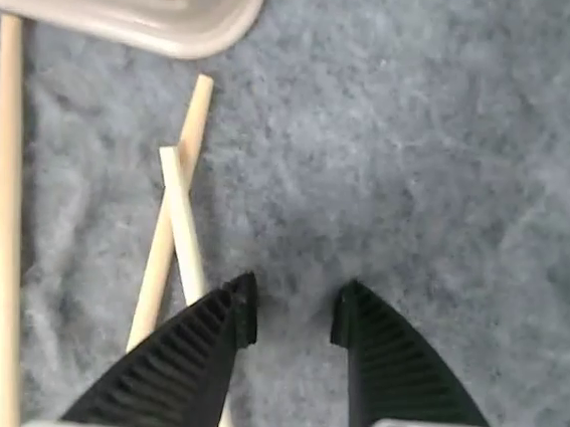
Could you estimate how far point column 41, row 297 is from the camera? Round it. Roughly 5 inches.
Calculate the distance from point column 97, row 281 to point column 315, row 15. Round it. My estimate is 4 inches.
I want to know how far point column 490, row 304 is from point column 457, row 86. Round it. Around 2 inches, point to point.
